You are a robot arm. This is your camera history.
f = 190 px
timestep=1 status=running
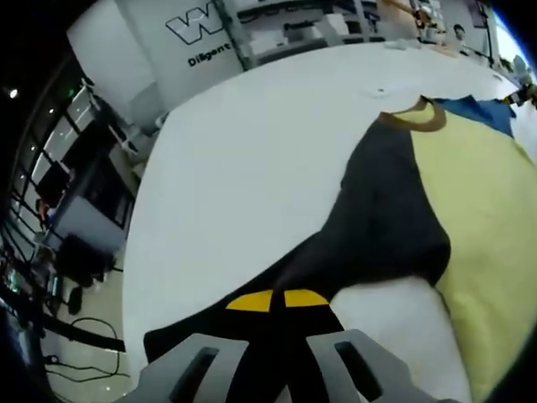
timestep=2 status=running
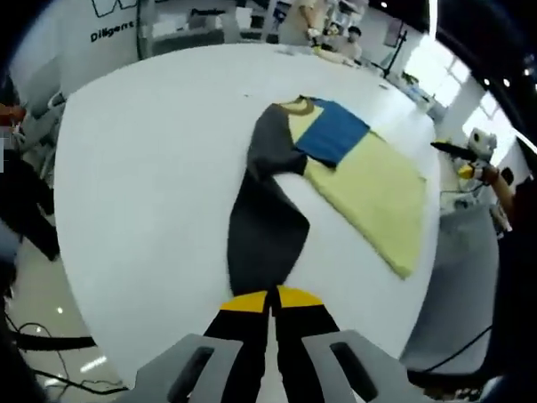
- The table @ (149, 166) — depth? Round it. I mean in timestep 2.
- 25 centimetres
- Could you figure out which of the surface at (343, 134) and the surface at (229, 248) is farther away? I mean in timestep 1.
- the surface at (343, 134)
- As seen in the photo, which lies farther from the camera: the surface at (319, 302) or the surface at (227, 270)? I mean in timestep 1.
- the surface at (227, 270)
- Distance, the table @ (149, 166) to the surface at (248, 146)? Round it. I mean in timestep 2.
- 17 centimetres
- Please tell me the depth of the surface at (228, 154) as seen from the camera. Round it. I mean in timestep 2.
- 29 centimetres
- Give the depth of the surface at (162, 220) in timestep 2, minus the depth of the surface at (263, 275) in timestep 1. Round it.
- 9 centimetres
